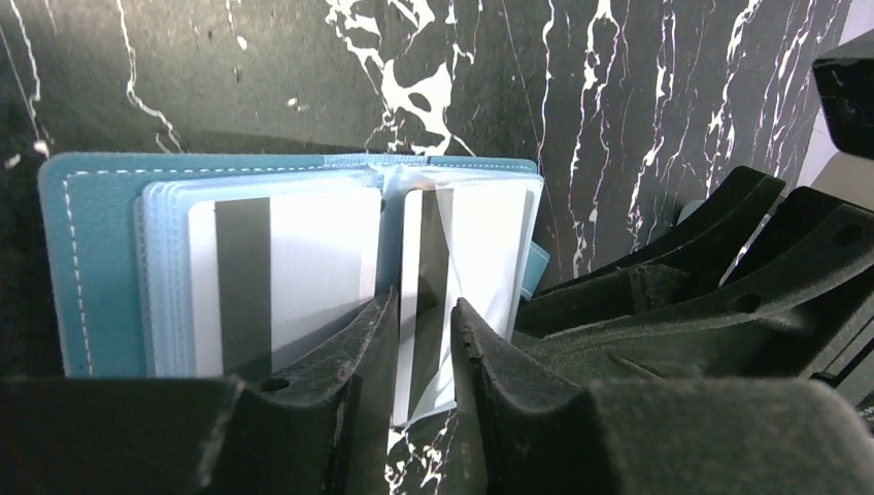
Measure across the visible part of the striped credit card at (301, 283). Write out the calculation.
True span ≈ 4.9 cm
Endpoints: (192, 289), (374, 280)
Apparent span = √((374 − 192)² + (289 − 280)²) = 182 px
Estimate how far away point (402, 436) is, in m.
0.19
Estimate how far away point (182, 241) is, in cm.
9.1
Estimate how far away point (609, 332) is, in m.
0.16
